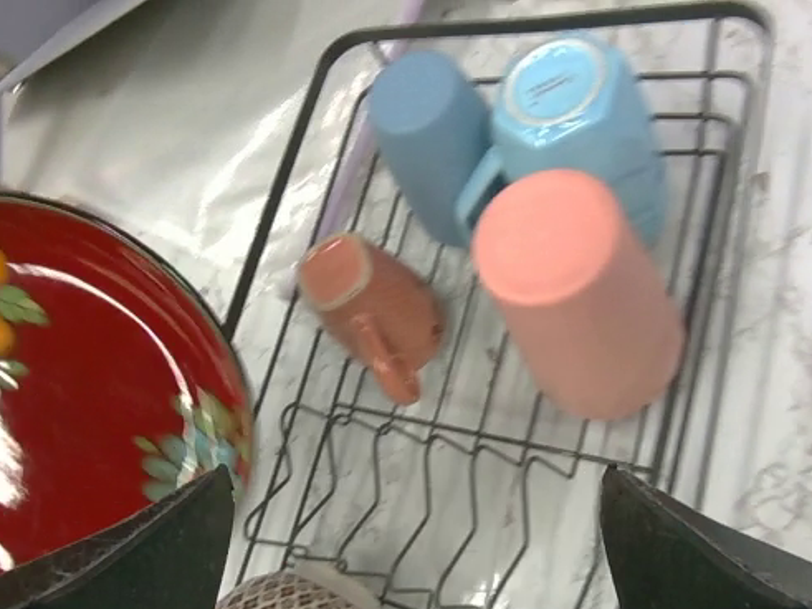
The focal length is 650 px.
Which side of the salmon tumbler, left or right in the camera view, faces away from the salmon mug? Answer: Right
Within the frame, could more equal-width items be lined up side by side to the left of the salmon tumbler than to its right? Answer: Yes
